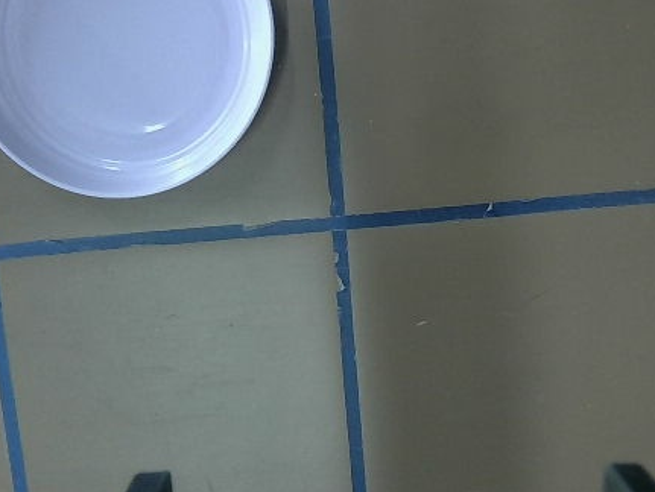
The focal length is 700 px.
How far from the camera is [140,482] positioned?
0.475 feet

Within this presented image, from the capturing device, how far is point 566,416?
49.8 centimetres

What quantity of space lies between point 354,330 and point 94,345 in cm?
18.1

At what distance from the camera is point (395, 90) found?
463mm

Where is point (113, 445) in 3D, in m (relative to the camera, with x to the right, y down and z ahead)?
(-0.152, 0.142, 0.505)

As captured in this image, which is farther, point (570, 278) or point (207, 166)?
point (570, 278)

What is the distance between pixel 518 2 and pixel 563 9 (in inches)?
1.15

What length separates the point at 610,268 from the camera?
48.0cm

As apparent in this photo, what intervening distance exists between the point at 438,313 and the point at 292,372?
110mm

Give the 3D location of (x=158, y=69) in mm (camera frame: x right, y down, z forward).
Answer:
(-110, -116, 459)

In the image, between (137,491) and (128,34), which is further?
(128,34)

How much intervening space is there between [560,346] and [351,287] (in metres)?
0.150

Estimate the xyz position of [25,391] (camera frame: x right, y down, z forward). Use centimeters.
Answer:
(-21.3, 10.2, 49.9)

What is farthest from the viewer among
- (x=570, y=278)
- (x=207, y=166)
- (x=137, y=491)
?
(x=570, y=278)

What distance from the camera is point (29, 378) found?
498 mm

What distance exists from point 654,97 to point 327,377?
28.9 centimetres

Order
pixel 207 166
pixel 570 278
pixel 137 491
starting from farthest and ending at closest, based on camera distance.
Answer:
pixel 570 278 → pixel 207 166 → pixel 137 491

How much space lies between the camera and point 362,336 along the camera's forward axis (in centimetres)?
49.0

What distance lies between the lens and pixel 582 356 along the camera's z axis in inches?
19.30

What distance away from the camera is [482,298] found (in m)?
0.484

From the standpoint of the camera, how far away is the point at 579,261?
0.480 m

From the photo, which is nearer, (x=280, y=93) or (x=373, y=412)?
(x=280, y=93)

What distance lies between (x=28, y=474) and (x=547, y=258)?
0.398 meters
